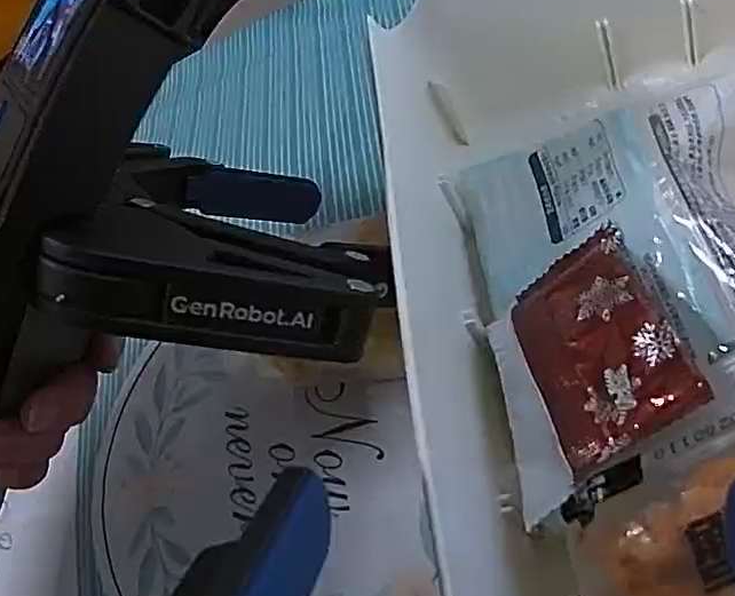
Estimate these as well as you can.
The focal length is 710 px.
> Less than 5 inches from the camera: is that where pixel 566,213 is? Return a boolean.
false
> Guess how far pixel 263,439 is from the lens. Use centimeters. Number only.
26.5
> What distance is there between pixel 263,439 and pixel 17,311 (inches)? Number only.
5.1
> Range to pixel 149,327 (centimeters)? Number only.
15.5
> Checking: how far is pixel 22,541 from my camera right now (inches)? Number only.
11.6
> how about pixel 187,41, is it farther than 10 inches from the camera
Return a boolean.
false
